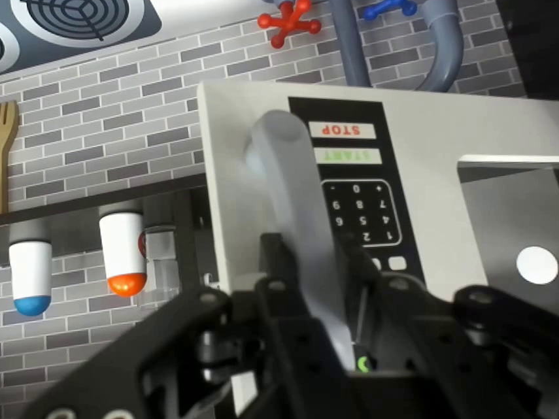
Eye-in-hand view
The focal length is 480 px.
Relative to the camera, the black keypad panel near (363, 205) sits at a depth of 19.4 centimeters.
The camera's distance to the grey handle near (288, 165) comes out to 15.9 centimeters.
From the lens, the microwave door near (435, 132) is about 22.8 centimeters away.
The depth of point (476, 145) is 23.8 centimeters.
